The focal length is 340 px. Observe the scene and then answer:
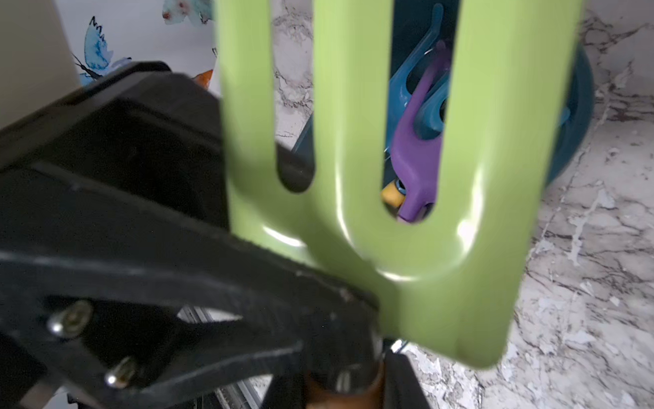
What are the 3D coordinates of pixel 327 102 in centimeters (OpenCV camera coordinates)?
(0.0, -1.7, 6.0)

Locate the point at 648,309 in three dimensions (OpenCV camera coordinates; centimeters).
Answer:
(17.2, 5.2, 17.7)

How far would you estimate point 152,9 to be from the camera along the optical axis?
0.529m

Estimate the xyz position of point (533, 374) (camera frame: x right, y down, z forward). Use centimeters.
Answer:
(13.0, 9.9, 21.2)

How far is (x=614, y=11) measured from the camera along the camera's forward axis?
0.631 feet

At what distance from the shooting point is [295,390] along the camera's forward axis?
0.080 metres

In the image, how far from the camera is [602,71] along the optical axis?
19.5 centimetres

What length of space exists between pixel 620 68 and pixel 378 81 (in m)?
0.214

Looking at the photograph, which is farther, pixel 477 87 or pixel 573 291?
pixel 573 291

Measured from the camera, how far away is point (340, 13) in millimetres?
54

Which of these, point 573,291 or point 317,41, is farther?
point 573,291

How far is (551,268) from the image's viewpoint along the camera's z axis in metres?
0.209

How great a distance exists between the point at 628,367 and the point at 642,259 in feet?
0.182

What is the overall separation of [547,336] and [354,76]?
22.2 centimetres

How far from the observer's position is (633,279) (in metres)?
0.182

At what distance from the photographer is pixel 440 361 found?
0.254m

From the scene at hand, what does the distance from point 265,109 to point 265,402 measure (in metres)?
0.060

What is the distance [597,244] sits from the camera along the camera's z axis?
194mm

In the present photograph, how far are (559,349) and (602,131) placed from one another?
12.5 cm

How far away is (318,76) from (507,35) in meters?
0.030
